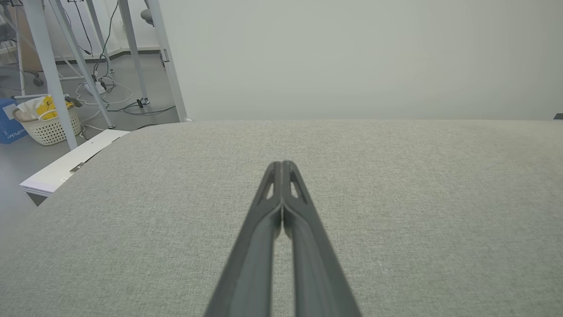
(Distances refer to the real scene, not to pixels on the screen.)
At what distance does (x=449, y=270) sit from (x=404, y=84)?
1.834 ft

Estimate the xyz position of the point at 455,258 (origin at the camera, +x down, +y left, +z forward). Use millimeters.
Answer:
(94, -163, 220)

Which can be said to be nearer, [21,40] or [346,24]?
[346,24]

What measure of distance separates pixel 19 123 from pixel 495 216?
1.963 metres

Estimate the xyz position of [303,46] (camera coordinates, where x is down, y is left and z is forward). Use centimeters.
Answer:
(-29.3, -5.7, 59.8)

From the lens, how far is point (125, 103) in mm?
1544

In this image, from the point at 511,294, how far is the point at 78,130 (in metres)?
1.669

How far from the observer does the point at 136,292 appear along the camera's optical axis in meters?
0.202

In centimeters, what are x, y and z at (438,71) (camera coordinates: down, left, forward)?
(-23.2, -41.7, 61.3)

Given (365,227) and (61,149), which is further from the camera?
(61,149)

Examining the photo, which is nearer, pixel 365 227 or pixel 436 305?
pixel 436 305

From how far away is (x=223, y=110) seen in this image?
723mm

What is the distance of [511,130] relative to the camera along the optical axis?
0.431 meters

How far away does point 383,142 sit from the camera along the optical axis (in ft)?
1.249

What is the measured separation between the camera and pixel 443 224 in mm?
249

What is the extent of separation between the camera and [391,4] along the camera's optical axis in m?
0.531

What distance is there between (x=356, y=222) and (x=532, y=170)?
0.921 ft

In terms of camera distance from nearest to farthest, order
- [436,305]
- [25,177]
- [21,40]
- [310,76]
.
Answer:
[436,305], [310,76], [25,177], [21,40]

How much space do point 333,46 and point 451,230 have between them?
1.665 ft

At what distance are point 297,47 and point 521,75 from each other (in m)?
0.604

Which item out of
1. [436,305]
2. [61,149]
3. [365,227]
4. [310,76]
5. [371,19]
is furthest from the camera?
[61,149]

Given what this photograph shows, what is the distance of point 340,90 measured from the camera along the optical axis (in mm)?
662

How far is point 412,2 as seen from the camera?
20.69 inches
